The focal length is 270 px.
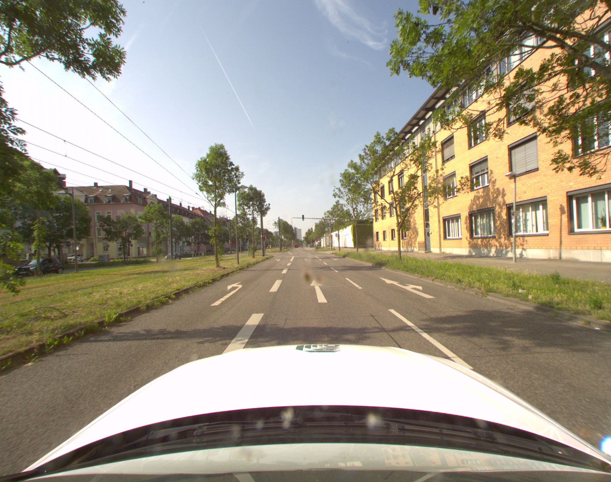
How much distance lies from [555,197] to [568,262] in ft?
14.0

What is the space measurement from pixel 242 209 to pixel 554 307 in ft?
92.2

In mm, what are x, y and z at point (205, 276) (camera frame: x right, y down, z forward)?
(-4480, 1583, 12085)

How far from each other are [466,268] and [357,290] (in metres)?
5.29

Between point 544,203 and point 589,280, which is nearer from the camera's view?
point 589,280

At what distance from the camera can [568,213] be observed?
493 inches

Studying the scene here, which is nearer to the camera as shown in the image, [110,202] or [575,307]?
[575,307]

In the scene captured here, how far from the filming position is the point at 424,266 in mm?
12296

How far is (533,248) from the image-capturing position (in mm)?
14502

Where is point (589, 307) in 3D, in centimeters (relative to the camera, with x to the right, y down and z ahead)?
(533, 123, 482)

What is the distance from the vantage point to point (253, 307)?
6.47m

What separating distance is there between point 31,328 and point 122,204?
66940 millimetres

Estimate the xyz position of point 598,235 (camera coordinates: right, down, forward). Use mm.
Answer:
(12825, -242, 11258)

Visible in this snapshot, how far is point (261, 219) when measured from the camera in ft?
116

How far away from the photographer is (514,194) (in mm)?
15715

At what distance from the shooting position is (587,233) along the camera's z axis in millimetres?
11722

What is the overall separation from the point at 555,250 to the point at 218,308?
1637cm

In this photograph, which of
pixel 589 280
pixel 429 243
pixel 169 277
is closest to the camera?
pixel 589 280

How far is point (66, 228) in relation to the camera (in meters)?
31.7

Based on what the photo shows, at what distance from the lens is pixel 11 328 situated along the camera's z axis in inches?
187

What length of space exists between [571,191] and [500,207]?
4500 mm

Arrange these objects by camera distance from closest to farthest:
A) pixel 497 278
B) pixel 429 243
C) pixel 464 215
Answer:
pixel 497 278, pixel 464 215, pixel 429 243

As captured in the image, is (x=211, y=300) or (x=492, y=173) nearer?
(x=211, y=300)
